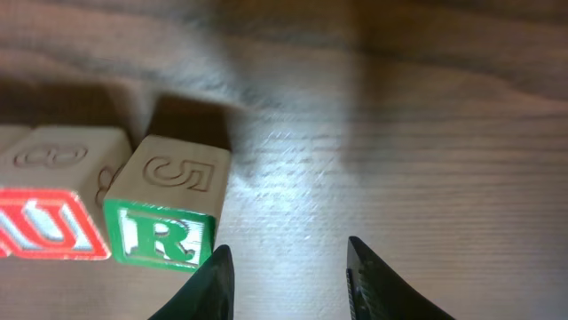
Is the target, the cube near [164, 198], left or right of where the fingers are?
left
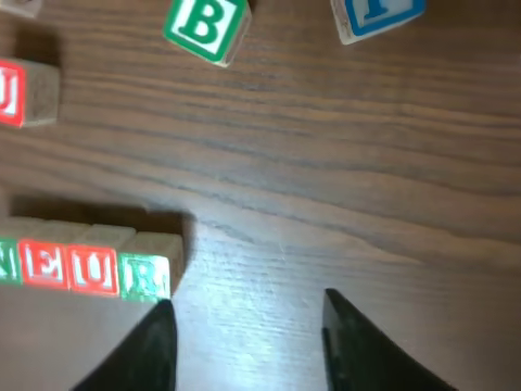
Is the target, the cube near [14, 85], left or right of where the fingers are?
left
